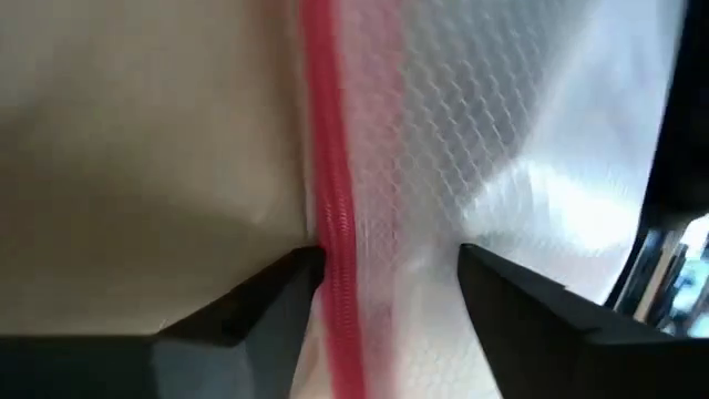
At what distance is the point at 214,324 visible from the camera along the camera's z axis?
6.0 centimetres

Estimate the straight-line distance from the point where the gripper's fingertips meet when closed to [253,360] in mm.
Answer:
57

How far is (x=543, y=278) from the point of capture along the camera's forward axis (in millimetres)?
80

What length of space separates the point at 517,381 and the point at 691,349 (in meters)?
0.041

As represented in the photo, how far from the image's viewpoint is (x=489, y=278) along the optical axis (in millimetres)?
86

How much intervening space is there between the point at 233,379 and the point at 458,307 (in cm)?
8.6

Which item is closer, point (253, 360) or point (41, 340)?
point (41, 340)

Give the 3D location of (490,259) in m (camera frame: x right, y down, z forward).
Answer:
(0.034, 0.015, 0.091)

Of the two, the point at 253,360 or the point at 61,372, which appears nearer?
the point at 61,372

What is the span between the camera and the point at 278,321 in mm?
72

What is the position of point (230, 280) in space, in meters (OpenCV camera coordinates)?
(-0.031, 0.020, 0.090)

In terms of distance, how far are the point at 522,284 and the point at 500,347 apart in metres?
0.017

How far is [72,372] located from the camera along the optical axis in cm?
3.4

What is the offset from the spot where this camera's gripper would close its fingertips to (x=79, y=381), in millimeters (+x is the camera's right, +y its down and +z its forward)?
(-38, -1, -74)

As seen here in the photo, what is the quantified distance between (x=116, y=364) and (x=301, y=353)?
0.075 metres

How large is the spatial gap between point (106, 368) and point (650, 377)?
0.207 feet

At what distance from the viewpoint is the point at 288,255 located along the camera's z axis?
9.3cm

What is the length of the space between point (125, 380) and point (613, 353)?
6.2 centimetres

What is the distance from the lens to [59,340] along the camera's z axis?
0.035 meters

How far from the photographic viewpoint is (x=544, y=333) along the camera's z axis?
6.6cm

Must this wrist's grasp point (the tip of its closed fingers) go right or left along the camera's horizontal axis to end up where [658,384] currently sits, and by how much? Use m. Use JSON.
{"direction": "right", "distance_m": 0.028}

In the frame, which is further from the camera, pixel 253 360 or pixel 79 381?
pixel 253 360

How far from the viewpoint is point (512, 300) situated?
0.076 metres

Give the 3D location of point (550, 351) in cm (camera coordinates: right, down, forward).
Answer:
(3.5, 2.7, 6.5)
